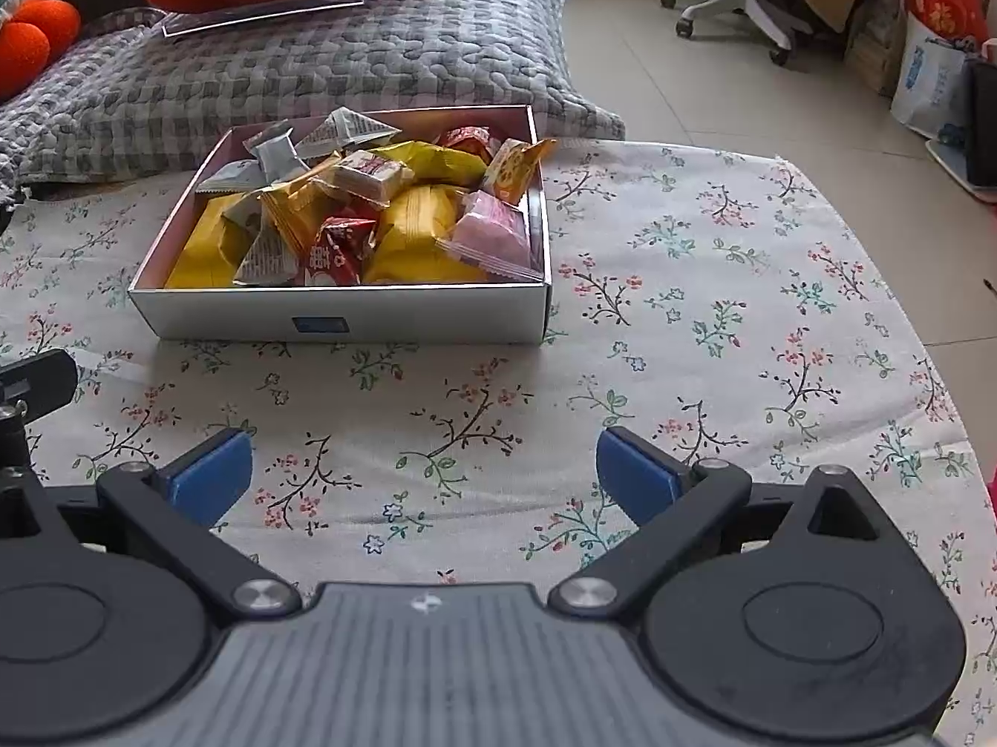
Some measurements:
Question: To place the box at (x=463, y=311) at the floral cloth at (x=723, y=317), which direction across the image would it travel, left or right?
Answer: Right.

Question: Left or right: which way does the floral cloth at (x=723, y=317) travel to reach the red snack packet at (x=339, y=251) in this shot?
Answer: Left.

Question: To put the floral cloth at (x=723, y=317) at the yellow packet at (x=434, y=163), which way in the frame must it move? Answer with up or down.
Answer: Up.

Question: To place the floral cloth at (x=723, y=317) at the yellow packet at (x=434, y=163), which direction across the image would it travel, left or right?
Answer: Left.

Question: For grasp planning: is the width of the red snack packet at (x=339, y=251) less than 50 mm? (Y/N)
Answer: Y.

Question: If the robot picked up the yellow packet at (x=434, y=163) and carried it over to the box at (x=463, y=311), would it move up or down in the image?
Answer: Down.

